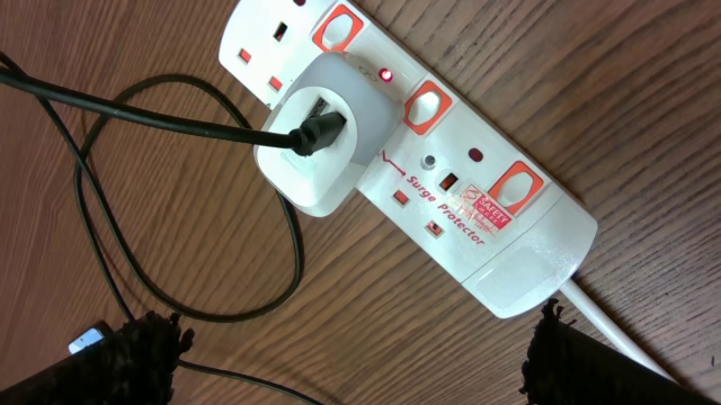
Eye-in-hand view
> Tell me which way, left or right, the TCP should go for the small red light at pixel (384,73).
right
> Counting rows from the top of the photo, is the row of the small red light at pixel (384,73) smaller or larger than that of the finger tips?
smaller
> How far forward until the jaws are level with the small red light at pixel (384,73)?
0.103 m
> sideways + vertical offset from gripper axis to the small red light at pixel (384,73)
right by 0.012 m, up by 0.055 m
